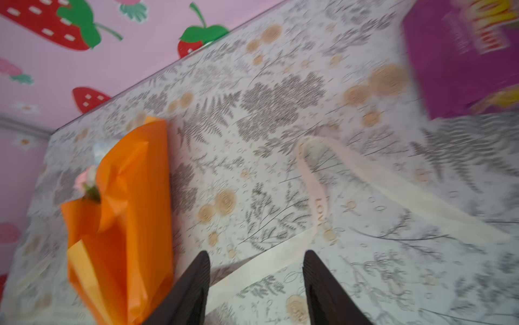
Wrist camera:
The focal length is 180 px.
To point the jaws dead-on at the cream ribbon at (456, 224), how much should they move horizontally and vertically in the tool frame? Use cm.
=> right by 19.9 centimetres, then down by 4.7 centimetres
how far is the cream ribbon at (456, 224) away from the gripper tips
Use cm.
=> about 21.6 centimetres
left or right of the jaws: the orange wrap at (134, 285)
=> left
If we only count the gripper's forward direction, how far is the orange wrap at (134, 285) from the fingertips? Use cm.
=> about 7.5 centimetres
